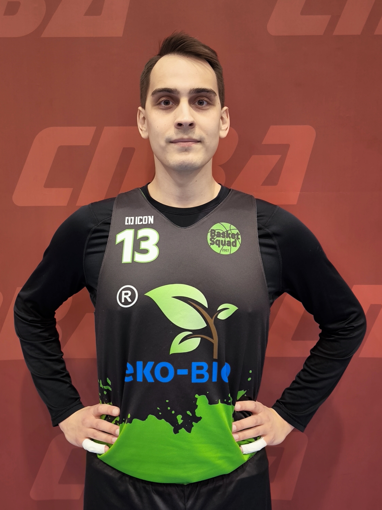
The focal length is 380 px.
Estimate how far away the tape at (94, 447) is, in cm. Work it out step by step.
Endpoints: (82, 442), (105, 451)
True span ≈ 5.7 cm
Span in pixels = √((105 - 82)² + (451 - 442)²) = 25 px
Depth = focal length · true span / span in pixels = 380 · 5.7 / 25 = 86.6 cm
